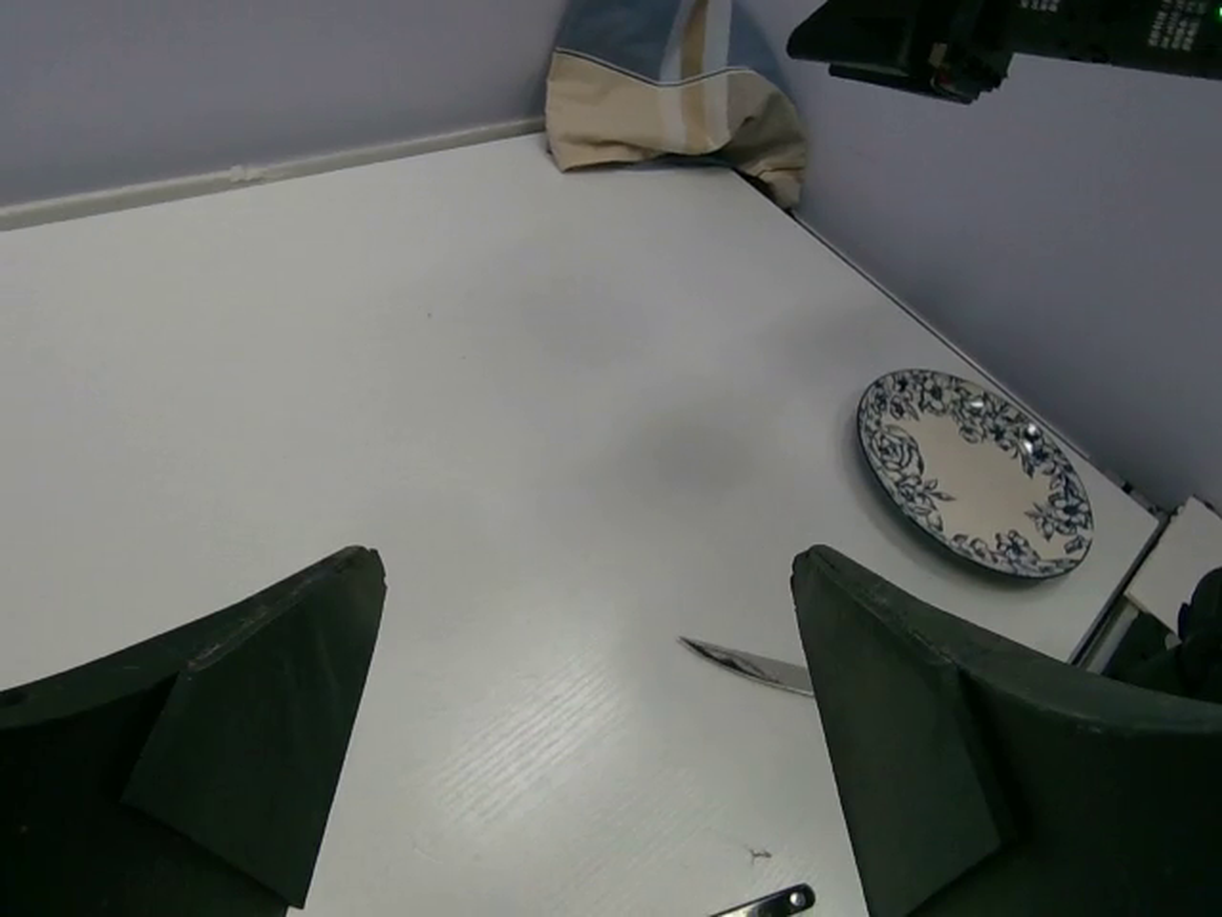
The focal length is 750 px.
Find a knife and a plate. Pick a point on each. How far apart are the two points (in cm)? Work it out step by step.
Knife: at (774, 673), depth ≈ 46.6 cm
Plate: at (957, 453), depth ≈ 64.1 cm
Offset in the image plane ≈ 24.1 cm
Depth offset = 64.1 - 46.6 = 17.5 cm
Total distance = √(offset in the image plane² + depth offset²) = √(24.1² + 17.5²) = 29.8 cm
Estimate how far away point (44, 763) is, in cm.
6.2
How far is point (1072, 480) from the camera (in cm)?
63.9
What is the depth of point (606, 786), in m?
0.398
